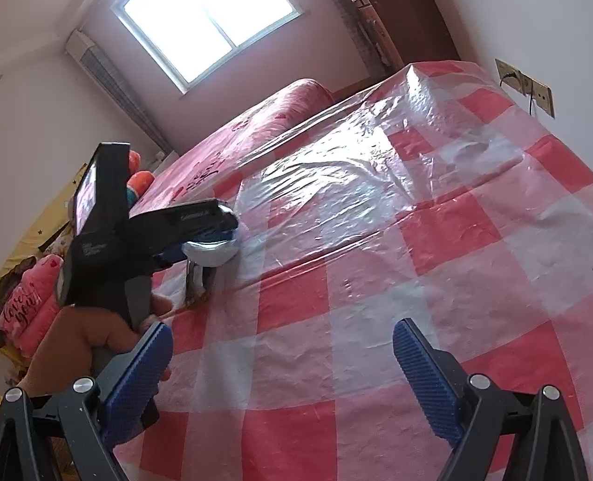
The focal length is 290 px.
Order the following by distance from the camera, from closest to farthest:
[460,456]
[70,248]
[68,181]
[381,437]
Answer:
[460,456]
[381,437]
[70,248]
[68,181]

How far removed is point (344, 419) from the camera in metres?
0.120

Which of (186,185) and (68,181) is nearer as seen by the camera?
(186,185)

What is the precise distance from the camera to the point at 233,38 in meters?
2.139

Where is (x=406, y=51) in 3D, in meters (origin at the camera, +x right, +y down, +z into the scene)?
(0.551, -0.930, 1.116)

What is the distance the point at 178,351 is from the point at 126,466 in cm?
12.6

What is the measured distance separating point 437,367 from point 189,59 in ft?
10.188

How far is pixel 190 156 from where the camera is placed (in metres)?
1.668

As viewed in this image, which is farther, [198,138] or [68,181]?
[198,138]

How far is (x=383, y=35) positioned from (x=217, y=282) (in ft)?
5.404

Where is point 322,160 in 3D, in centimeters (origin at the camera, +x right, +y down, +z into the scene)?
(2.8, -8.8, 30.6)

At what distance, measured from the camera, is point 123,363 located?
0.076m

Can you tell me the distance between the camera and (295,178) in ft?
1.028

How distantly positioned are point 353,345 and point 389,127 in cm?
22.4

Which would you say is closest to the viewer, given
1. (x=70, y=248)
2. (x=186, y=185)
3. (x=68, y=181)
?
(x=70, y=248)

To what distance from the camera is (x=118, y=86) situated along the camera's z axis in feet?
7.441

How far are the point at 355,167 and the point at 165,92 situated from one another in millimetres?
3000

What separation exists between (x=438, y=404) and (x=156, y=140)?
3285 millimetres

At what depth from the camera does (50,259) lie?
1.294 m

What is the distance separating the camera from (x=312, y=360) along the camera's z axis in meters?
0.155

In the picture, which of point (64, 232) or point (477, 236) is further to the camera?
point (64, 232)

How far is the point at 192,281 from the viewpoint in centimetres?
27.5

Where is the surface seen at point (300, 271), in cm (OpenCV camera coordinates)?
(0.3, 2.3, 21.0)
